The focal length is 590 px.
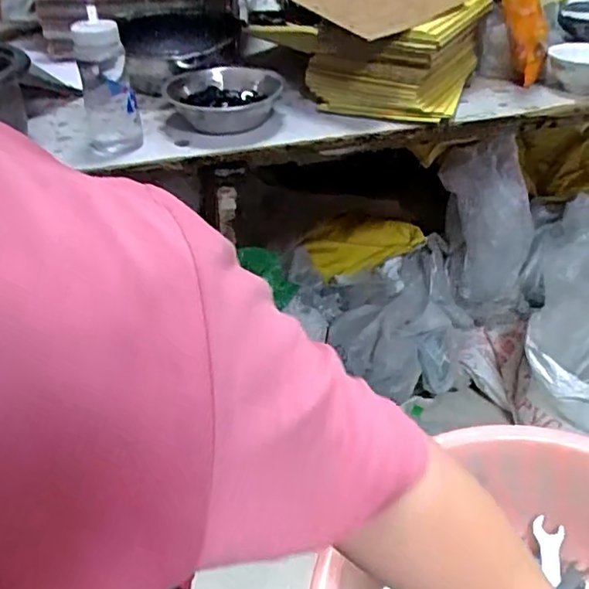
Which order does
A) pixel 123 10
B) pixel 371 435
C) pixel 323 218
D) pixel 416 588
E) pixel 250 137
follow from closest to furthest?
1. pixel 371 435
2. pixel 416 588
3. pixel 250 137
4. pixel 123 10
5. pixel 323 218

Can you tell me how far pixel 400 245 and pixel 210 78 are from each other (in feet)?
2.464

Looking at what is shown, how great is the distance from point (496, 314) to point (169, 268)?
1.409 meters

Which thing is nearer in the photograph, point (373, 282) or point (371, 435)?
point (371, 435)

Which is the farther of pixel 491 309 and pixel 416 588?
pixel 491 309

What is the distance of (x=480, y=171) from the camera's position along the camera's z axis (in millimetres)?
1335

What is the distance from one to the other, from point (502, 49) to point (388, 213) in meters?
0.545

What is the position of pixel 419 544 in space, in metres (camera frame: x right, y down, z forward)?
(0.068, 0.137, 0.323)

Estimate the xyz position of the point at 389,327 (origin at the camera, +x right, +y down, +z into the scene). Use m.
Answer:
(0.216, 0.075, 1.348)

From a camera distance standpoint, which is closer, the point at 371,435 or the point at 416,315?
the point at 371,435

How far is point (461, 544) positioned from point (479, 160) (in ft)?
3.709

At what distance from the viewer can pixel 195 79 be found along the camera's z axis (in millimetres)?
974

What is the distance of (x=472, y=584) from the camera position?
0.331m

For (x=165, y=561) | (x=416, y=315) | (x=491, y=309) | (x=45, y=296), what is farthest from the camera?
(x=491, y=309)

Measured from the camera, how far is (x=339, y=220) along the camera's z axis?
64.82 inches

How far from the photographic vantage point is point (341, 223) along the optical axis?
1647 millimetres

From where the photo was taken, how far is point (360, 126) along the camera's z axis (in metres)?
0.912

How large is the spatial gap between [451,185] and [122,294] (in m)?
1.335

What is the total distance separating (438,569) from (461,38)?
3.112 feet

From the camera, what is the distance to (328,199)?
1.631 m

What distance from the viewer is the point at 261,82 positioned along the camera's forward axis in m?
0.968

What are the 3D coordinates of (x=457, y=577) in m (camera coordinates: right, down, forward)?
(0.091, 0.158, 0.329)

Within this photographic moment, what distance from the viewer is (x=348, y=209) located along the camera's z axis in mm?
1605
